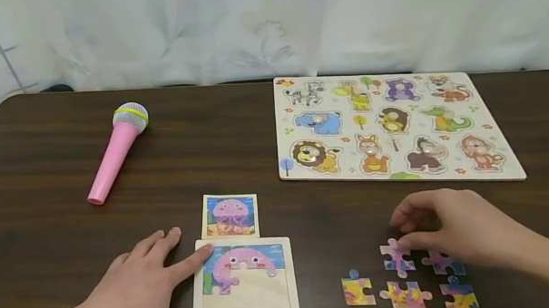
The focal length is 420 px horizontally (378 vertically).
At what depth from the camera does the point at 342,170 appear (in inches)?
22.69

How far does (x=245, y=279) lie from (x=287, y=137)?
0.776ft

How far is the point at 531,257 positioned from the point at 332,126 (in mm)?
306

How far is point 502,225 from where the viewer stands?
1.362 feet

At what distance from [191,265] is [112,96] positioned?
1.246 ft

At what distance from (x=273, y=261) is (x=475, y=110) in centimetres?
39.2

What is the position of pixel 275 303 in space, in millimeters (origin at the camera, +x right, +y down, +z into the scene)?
(-2, 173, 454)

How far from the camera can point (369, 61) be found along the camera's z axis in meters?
0.712

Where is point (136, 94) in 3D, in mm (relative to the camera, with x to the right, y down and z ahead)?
(-238, -115, 691)

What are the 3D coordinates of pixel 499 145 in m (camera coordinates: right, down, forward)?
(0.291, -0.014, 0.617)

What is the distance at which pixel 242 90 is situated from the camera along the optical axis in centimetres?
69.6

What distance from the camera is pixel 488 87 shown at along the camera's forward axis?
701 mm

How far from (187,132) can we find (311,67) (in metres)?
0.243

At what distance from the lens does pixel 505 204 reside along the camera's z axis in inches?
22.05

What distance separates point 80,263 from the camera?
46.2cm

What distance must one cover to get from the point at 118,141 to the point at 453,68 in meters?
0.551

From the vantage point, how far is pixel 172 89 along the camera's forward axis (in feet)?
2.311

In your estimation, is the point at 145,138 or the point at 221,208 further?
the point at 145,138

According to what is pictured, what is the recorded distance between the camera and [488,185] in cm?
57.8
